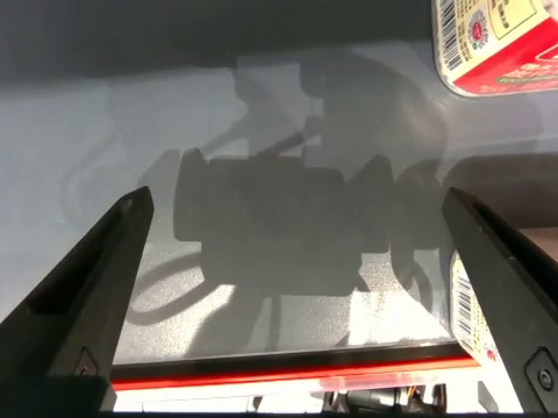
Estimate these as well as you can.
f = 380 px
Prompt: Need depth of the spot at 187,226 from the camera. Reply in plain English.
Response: The distance from the camera to the spot at 187,226 is 7 in.

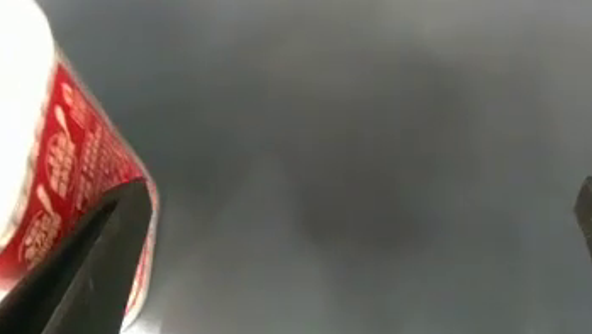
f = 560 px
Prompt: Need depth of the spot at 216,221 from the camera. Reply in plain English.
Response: The distance from the camera to the spot at 216,221 is 7 in.

